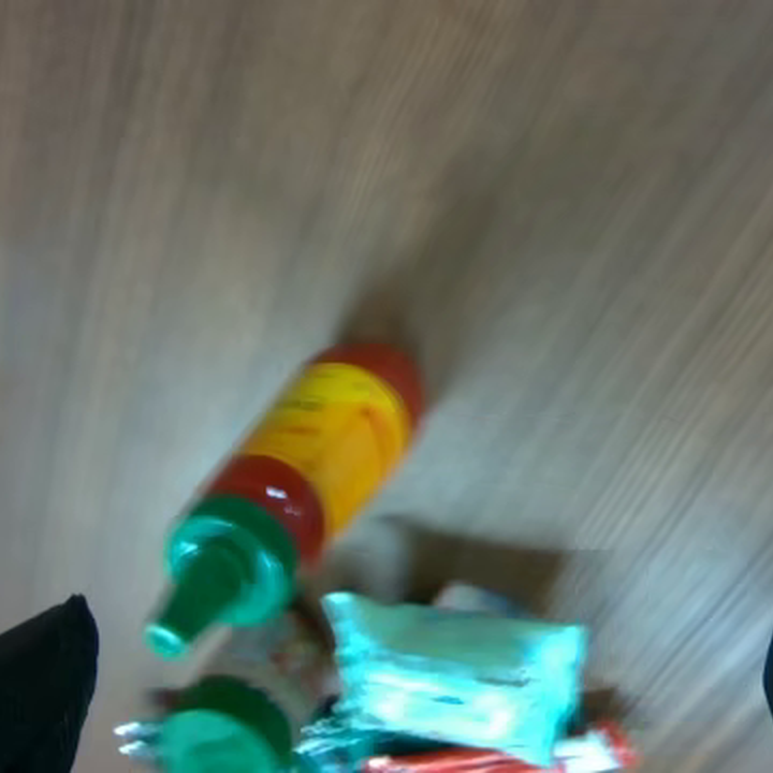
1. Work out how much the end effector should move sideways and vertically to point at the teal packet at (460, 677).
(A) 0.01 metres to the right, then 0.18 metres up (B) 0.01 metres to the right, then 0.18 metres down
(B)
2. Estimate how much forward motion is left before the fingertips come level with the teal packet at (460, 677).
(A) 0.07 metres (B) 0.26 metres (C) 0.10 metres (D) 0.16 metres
(D)
